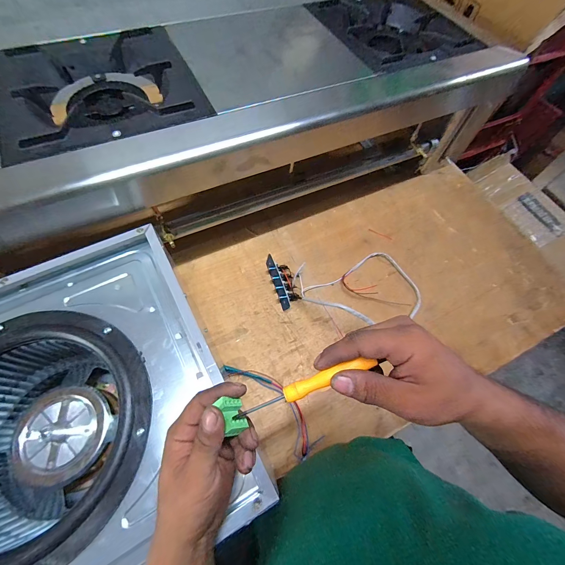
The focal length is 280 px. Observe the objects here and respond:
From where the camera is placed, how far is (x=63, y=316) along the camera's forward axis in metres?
0.380

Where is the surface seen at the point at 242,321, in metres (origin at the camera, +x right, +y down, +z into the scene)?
(-0.085, 0.084, 0.608)

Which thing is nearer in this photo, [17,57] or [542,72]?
[17,57]

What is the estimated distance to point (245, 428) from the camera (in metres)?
0.251

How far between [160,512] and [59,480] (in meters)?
0.245

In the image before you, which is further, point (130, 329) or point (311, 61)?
point (311, 61)

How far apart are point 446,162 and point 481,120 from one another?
12.6 cm

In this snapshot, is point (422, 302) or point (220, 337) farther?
point (422, 302)

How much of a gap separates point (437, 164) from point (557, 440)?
798 mm

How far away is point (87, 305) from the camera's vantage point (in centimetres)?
39.4

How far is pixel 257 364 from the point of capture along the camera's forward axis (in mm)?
568

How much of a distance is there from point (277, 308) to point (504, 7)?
0.931m

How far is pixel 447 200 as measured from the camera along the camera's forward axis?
2.662 feet

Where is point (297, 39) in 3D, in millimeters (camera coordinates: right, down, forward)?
(29, -478, 555)

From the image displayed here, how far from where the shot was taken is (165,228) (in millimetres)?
537

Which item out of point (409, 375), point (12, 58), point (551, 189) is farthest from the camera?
point (551, 189)

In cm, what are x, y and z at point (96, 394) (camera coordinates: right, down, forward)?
(-27.6, 16.6, 42.0)

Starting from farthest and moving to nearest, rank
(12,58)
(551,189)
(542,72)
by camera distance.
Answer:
(551,189), (542,72), (12,58)

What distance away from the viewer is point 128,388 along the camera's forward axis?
0.352 m

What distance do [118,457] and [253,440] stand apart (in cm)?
18.3

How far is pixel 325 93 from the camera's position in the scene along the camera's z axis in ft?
1.605

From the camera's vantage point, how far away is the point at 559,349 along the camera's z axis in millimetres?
1735

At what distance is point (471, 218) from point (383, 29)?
522 mm
